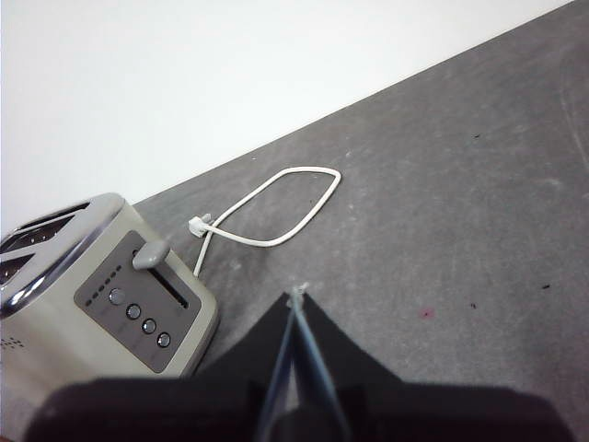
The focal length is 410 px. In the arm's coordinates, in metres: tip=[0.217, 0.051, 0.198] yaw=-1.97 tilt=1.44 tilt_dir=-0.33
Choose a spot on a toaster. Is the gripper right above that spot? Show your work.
Toaster: pixel (55, 314)
Going straight down, the gripper lands: below the image
Offset right in the image ≈ -0.223 m
Offset up in the image ≈ 0.133 m
Image right, in the arm's axes = (cos(yaw), sin(yaw)) = (cos(-1.97), sin(-1.97)) = (-0.389, -0.921)
Image up, in the arm's axes = (-sin(yaw), cos(yaw)) = (0.921, -0.389)
Move = offset right · image right + offset up · image up = -0.223 · (-0.389, -0.921) + 0.133 · (0.921, -0.389) = (0.209, 0.154) m
Target = tip + move = (0.217, 0.051) + (0.209, 0.154) = (0.426, 0.205) m
Distance to move = √(0.209² + 0.154²) = 0.260 m
Lined up (within 0.02 m)? 0.260 ≥ 0.02, so no
